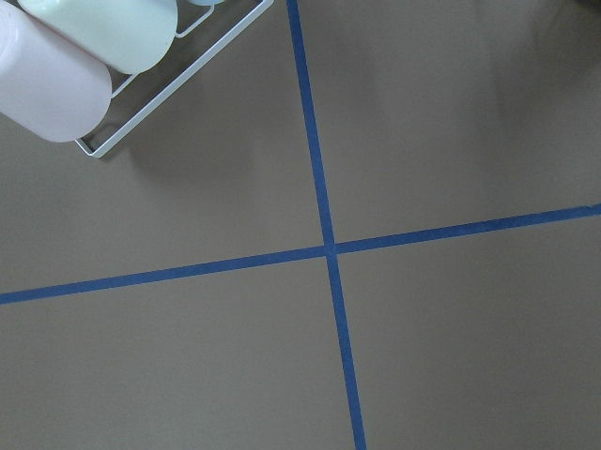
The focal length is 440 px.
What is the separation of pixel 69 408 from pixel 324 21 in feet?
1.431

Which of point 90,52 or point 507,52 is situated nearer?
point 90,52

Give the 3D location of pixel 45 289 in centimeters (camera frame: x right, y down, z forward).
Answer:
(-24.4, 5.9, 41.6)

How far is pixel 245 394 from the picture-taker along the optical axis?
405 millimetres

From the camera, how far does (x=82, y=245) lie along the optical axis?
0.414 metres

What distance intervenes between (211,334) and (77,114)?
0.715ft

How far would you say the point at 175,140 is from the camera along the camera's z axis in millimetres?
408

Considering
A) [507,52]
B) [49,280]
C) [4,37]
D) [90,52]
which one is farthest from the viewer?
[49,280]

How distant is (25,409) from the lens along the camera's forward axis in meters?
0.418

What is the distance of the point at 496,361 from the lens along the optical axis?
391mm

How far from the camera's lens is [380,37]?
39.6cm

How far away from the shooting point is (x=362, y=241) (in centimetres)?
39.8

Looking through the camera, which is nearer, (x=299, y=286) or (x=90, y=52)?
(x=90, y=52)

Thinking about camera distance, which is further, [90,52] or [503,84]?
[503,84]

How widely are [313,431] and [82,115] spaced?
0.329 meters

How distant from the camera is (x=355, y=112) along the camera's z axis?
1.305ft

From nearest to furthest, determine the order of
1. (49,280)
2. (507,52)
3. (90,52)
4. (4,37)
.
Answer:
1. (4,37)
2. (90,52)
3. (507,52)
4. (49,280)

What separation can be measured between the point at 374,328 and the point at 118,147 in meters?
0.292

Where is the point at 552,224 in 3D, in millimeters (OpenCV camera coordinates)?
(224, -3, 388)

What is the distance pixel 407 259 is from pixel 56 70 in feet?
1.012

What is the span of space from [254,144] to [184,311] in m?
0.169

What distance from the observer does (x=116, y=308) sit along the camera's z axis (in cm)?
41.2

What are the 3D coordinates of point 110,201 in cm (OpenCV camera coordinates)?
(-18.0, -2.5, 41.2)
